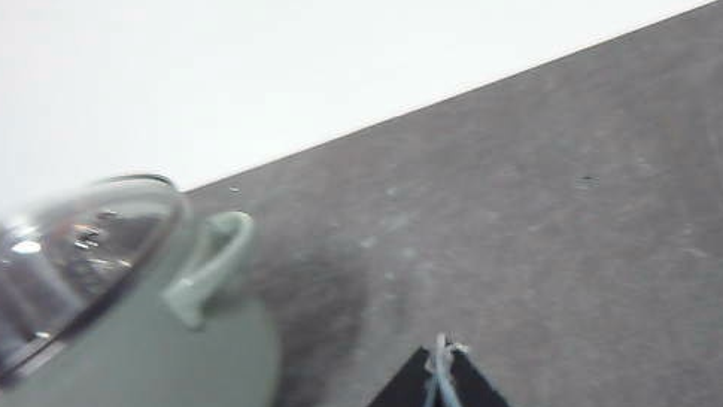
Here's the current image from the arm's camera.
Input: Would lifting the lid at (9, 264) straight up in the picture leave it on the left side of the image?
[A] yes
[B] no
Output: [A] yes
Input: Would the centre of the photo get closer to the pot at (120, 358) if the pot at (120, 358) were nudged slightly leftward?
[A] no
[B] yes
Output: [A] no
